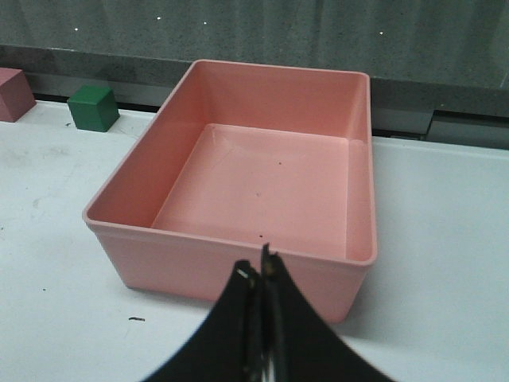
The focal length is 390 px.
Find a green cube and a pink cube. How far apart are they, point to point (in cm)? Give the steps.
Green cube: at (92, 105), depth ≈ 56.5 cm
Pink cube: at (17, 97), depth ≈ 61.3 cm
Difference across the image ≈ 13.7 cm
Depth difference = 61.3 - 56.5 = 4.8 cm
Straight-line distance = √(difference across the image² + depth difference²) = √(13.7² + 4.8²) = 14.5 cm
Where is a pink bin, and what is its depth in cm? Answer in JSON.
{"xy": [253, 155], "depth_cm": 54.2}
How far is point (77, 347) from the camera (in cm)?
34.8
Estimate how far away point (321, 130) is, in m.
0.572
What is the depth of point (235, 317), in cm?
8.2
